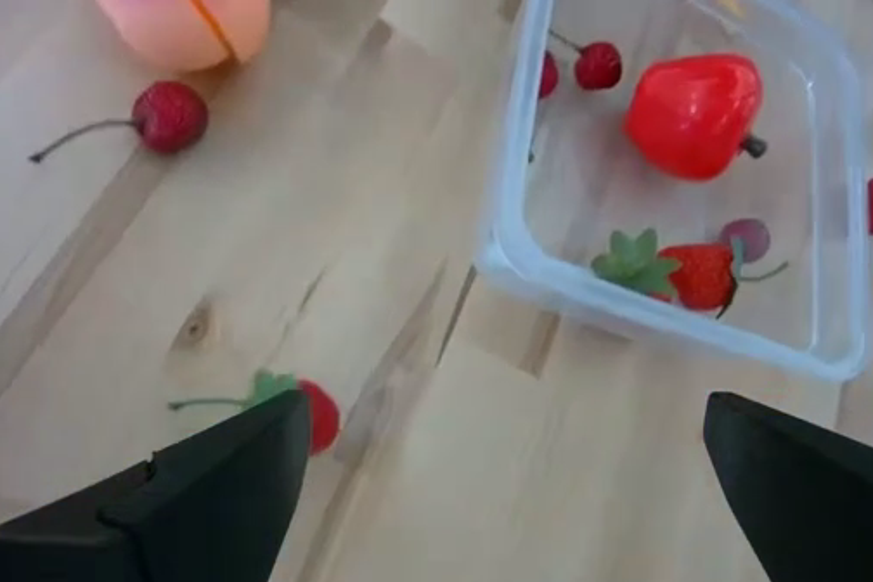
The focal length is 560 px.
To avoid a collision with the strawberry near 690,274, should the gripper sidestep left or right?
left
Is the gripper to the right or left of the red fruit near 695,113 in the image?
left
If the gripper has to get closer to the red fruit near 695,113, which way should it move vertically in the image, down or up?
up
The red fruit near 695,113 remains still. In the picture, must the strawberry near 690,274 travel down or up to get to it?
up
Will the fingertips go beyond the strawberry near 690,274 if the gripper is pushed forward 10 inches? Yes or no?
Yes.
